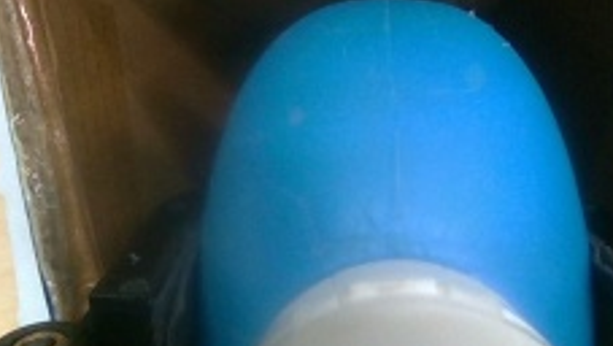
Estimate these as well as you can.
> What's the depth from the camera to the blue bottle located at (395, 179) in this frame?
0.075 m, roughly.
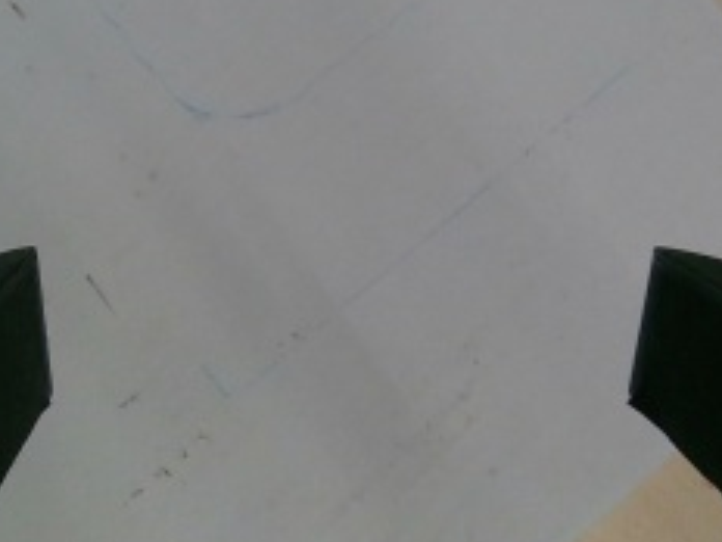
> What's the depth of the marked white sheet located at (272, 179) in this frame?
0.247 m, roughly.
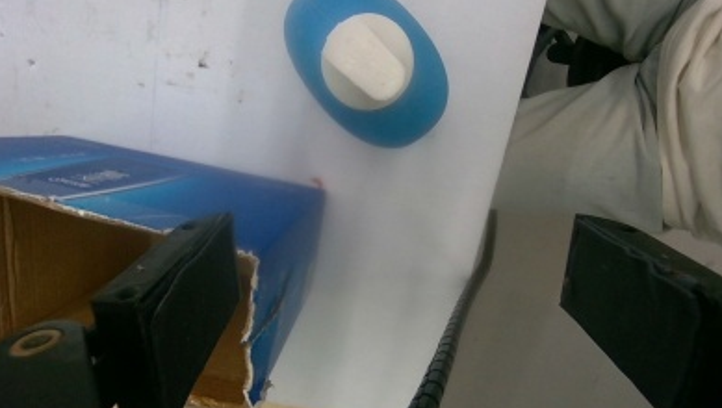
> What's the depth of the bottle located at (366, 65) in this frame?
0.135 m, roughly.
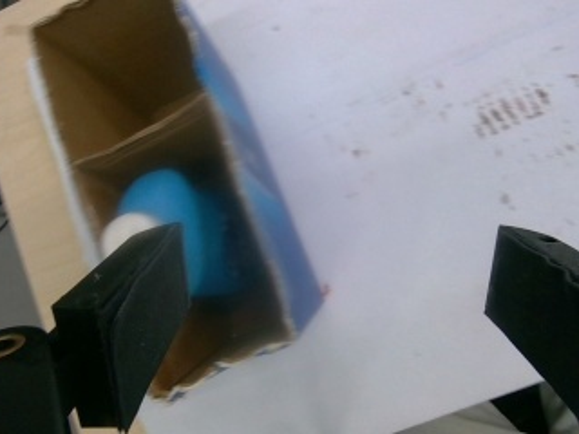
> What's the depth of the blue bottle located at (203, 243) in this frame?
0.243 m, roughly.
